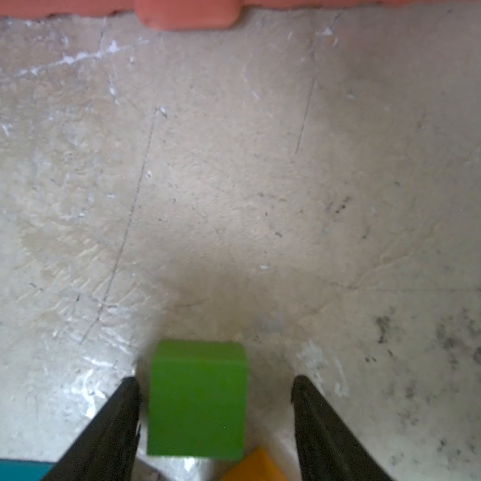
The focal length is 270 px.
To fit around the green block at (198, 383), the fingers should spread 30 mm.
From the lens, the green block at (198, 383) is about 85 mm away.
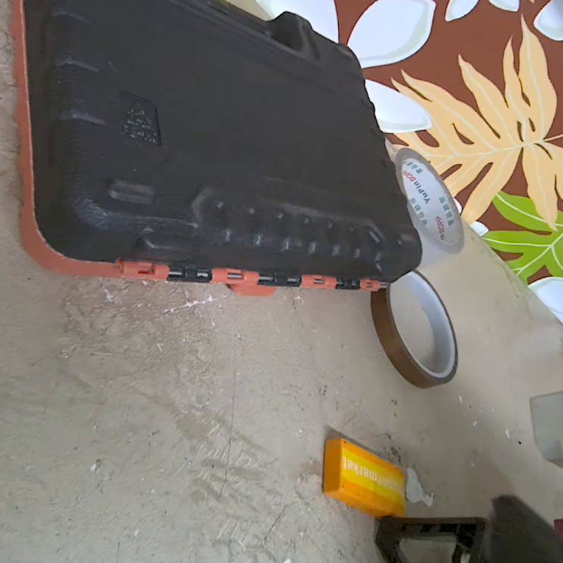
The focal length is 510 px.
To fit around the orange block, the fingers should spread 31 mm.
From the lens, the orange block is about 297 mm away.
